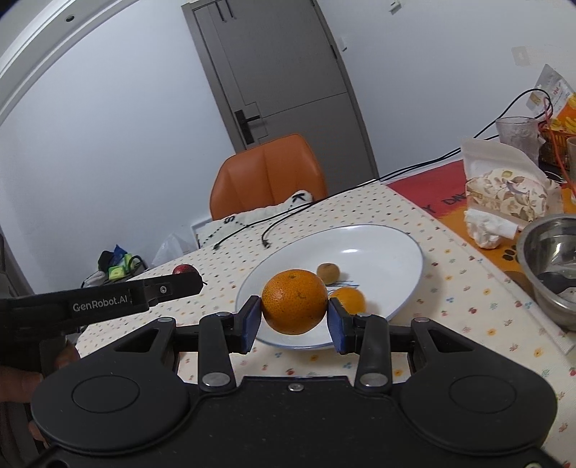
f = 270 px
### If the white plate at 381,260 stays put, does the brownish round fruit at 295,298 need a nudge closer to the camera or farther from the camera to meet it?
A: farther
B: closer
A

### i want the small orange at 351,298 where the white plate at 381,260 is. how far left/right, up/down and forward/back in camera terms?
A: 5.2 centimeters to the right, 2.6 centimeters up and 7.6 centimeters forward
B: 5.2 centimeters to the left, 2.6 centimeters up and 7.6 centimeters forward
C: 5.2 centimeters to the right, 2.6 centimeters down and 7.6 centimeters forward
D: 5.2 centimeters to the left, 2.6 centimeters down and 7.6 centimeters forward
A

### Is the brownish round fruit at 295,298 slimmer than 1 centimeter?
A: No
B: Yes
A

